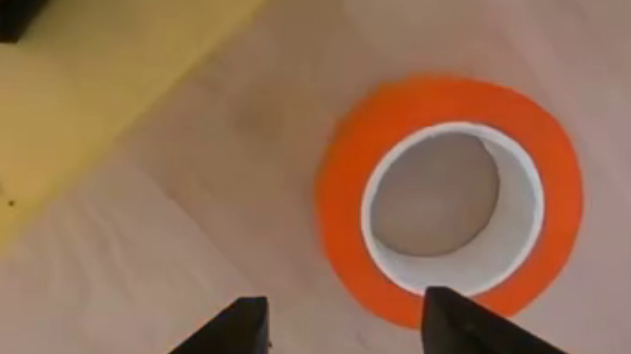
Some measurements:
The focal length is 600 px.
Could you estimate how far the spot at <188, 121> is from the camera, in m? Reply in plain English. I'd say 0.156 meters.
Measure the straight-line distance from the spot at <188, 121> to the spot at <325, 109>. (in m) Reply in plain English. ~0.036 meters
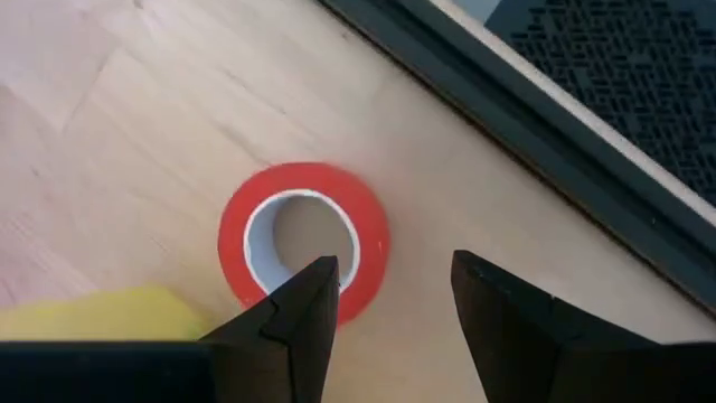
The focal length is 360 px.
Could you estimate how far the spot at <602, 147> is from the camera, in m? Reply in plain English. I'd say 0.115 meters.
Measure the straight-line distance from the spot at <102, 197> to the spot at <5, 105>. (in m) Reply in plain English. ~0.060 meters
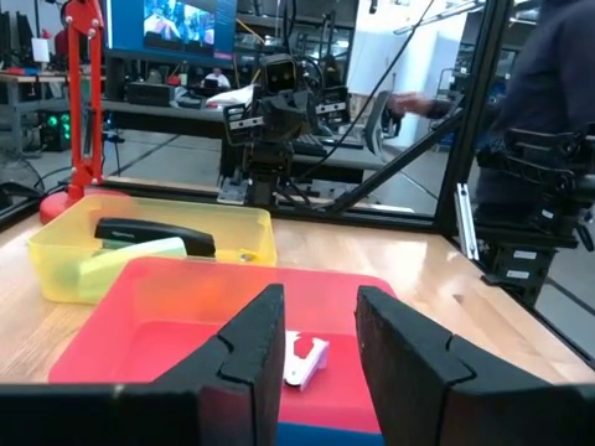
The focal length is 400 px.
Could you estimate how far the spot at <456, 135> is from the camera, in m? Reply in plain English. I'd say 0.743 meters.
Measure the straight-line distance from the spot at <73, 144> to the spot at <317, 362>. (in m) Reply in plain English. ~0.503 meters
